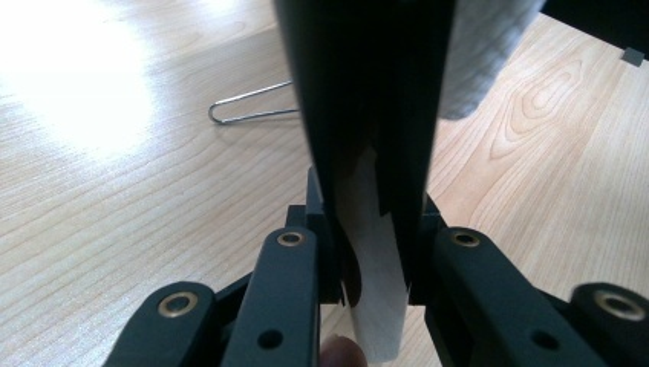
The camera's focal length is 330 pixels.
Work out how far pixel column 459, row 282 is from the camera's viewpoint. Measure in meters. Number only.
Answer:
0.063
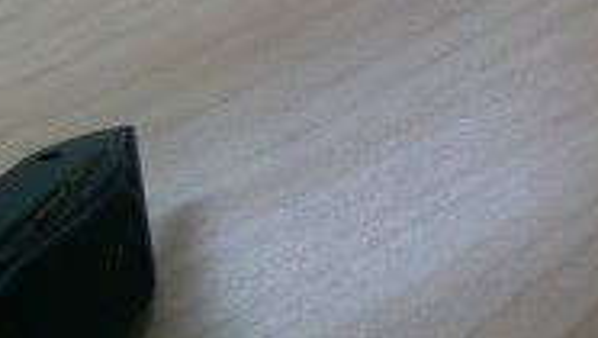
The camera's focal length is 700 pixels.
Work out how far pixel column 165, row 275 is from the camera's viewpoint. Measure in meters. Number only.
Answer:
0.103
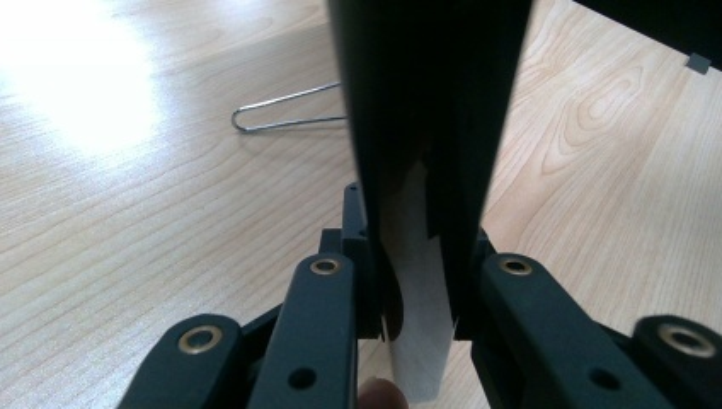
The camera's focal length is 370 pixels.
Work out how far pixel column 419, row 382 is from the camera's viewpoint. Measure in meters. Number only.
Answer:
0.099
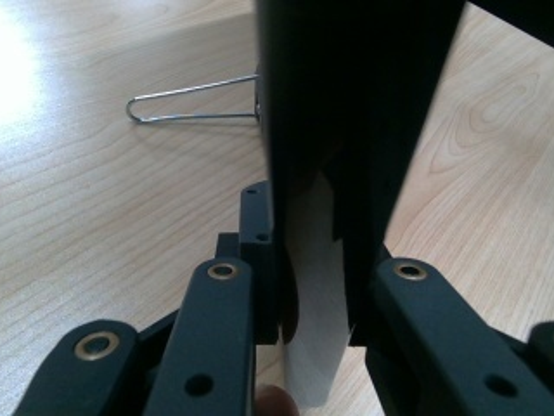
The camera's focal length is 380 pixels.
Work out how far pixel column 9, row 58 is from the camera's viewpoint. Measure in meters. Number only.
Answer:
0.197
